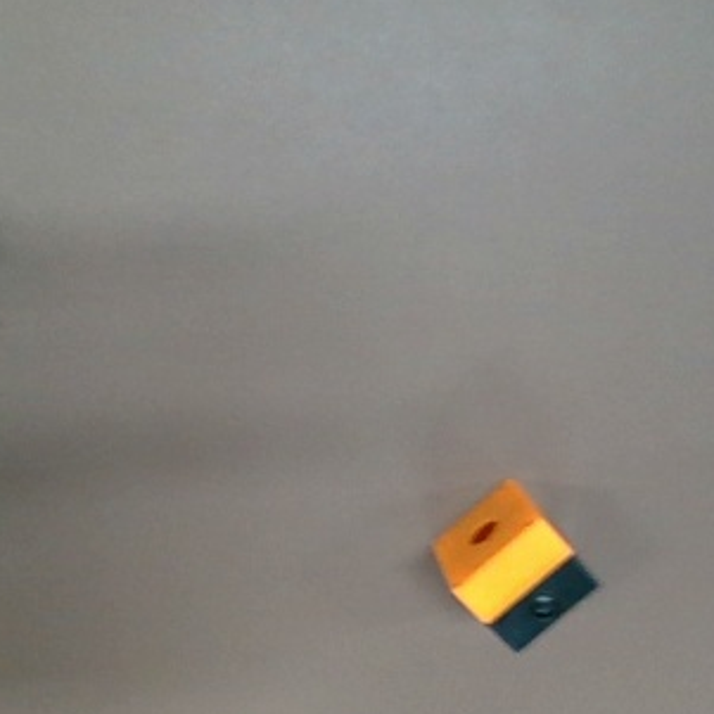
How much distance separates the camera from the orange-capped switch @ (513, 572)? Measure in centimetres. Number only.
57
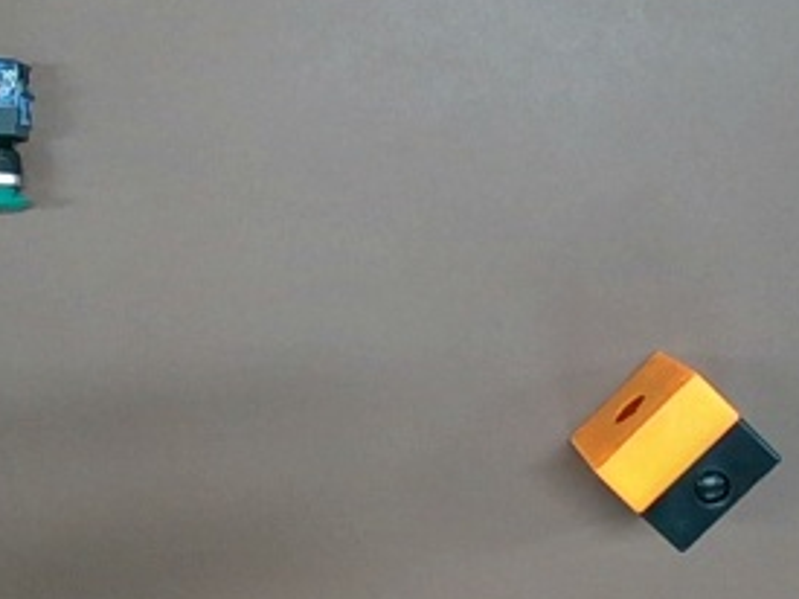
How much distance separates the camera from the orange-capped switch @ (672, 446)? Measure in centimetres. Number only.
57
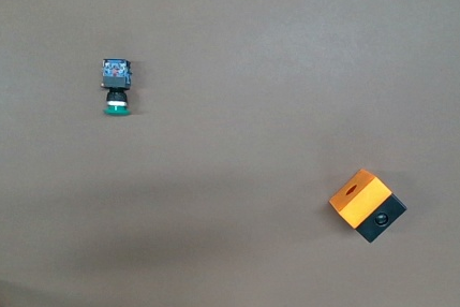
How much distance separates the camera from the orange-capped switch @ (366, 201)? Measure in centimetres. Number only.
57
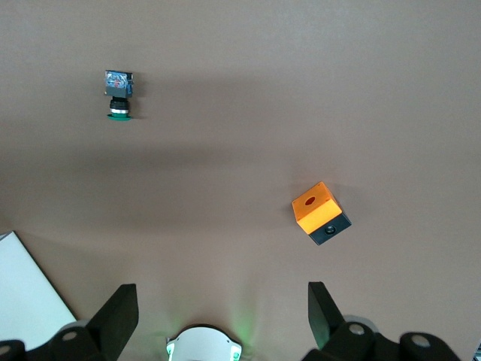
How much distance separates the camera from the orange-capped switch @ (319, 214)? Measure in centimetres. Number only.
49
